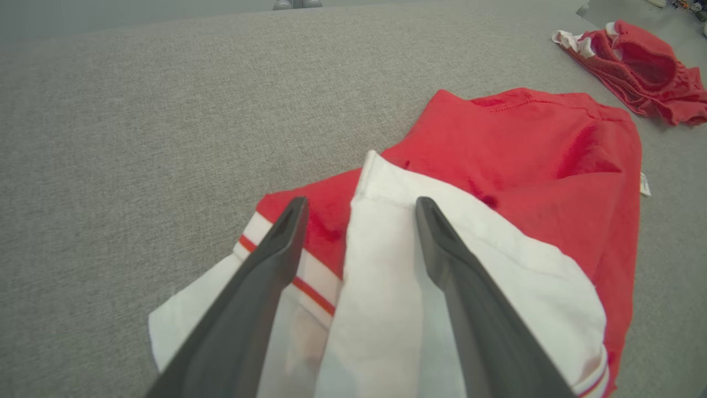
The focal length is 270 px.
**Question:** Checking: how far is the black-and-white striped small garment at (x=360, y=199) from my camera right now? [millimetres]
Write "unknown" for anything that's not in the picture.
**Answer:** unknown

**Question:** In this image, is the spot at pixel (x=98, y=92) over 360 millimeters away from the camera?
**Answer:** No

